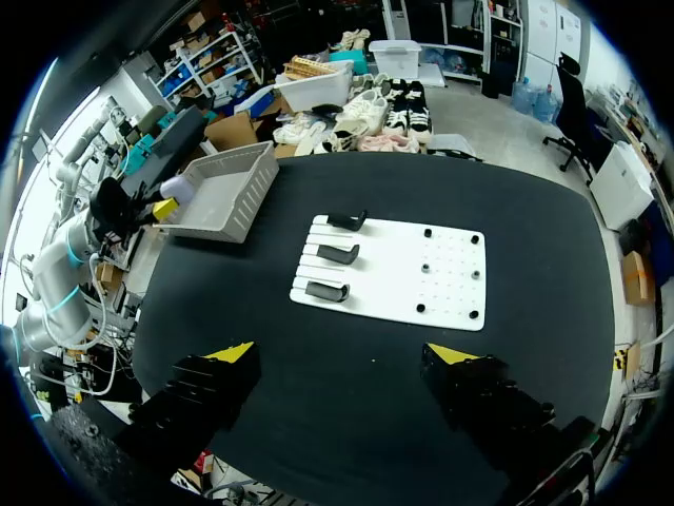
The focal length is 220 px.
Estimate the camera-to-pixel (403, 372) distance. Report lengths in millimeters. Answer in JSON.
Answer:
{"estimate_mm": 273}
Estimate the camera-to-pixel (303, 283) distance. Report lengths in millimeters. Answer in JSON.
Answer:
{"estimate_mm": 352}
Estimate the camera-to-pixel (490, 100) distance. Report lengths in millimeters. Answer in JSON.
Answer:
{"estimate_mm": 1623}
